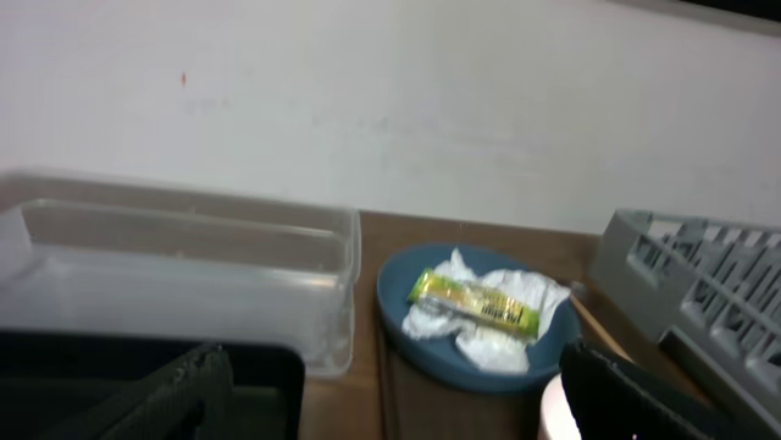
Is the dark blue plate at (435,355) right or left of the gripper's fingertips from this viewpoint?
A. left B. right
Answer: B
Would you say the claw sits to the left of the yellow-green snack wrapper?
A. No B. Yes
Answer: B
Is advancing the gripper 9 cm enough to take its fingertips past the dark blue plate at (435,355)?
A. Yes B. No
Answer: B
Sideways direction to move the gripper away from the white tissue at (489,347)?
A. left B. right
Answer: A
